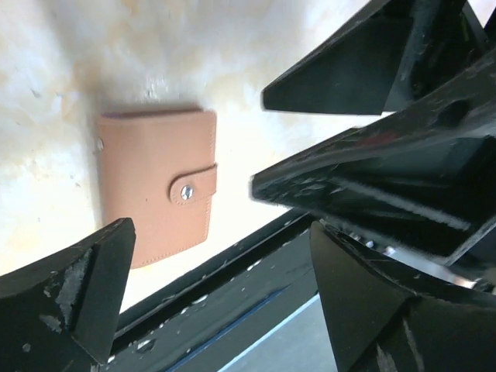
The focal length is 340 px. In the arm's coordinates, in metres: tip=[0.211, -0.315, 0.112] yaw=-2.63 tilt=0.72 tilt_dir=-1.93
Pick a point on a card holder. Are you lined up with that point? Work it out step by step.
Card holder: at (157, 164)
Where the gripper would land if it went straight down: (148, 173)
Error right in the picture ~ 0.007 m
Error up in the picture ~ 0.004 m
Picture right, in the arm's axes = (cos(yaw), sin(yaw)) = (cos(-2.63), sin(-2.63)) = (-0.872, -0.490)
Picture up, in the arm's axes = (-sin(yaw), cos(yaw)) = (0.490, -0.872)
Move = error right * picture right + error up * picture up = 0.007 * (-0.872, -0.490) + 0.004 * (0.490, -0.872) = (-0.004, -0.007) m
Goal = tip + move = (0.211, -0.315) + (-0.004, -0.007) = (0.207, -0.322) m
Length of the move = sqrt((-0.004)**2 + (-0.007)**2) = 0.008 m
Lined up (within 0.02 m)? 0.008 < 0.02, so yes
